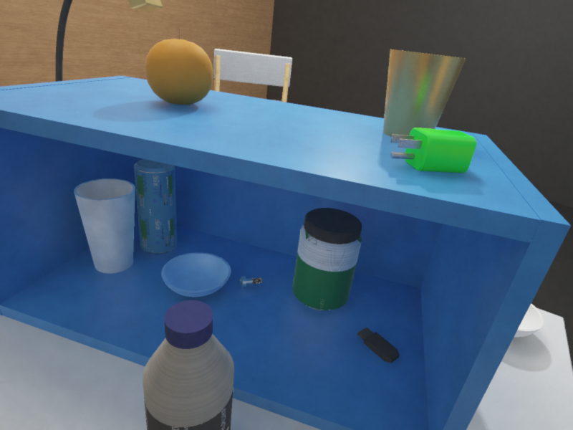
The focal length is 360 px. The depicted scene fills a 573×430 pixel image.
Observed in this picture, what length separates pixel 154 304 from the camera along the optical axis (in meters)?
0.44

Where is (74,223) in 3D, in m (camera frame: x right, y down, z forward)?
(-0.288, 0.011, 0.496)

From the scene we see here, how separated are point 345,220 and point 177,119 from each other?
8.93 inches

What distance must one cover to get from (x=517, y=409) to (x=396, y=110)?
33.7 cm

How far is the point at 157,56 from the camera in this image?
35.6cm

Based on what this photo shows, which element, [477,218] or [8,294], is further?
[8,294]

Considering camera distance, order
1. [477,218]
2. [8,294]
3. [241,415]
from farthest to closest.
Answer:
[8,294], [241,415], [477,218]

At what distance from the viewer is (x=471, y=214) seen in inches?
8.77

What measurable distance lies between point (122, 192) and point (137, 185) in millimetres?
22

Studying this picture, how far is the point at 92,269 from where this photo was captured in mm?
490

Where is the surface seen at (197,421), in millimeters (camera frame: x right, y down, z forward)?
(-57, 132, 233)

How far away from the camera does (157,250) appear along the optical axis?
20.95 inches

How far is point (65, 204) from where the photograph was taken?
18.66 inches

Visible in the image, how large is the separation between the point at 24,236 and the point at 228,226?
0.27m

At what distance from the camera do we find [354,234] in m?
0.42

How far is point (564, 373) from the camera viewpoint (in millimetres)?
436

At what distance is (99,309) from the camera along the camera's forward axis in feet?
1.40

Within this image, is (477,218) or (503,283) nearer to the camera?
(477,218)

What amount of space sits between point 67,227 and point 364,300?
0.41 metres

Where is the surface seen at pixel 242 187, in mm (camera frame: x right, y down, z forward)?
(-67, -42, 555)

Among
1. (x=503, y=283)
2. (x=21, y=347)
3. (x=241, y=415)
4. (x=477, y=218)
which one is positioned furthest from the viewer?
(x=21, y=347)

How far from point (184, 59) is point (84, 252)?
327 mm

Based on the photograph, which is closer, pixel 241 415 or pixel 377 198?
pixel 377 198
